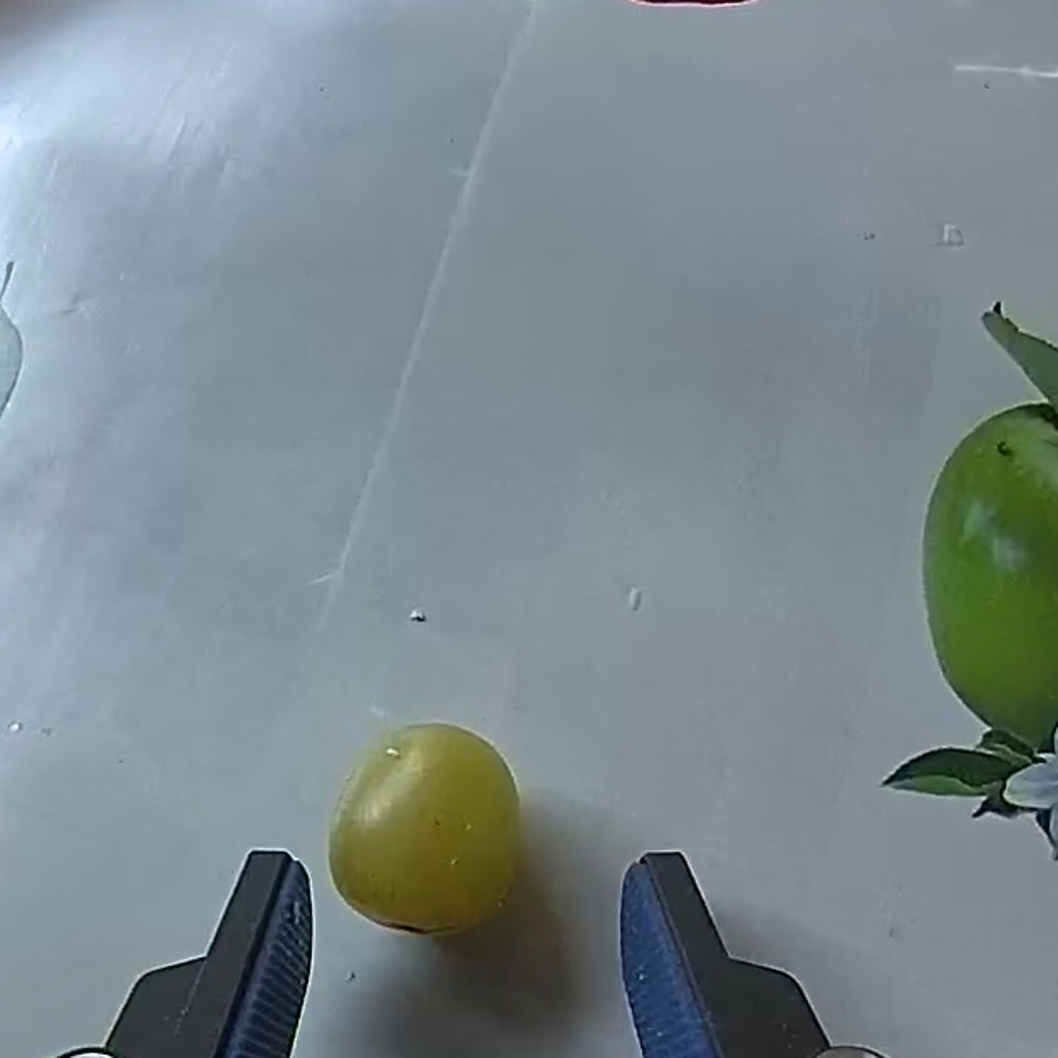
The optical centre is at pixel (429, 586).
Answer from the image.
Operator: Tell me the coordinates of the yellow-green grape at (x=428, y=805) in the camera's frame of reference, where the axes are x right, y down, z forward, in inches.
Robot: [-0.1, 0.9, 4.7]
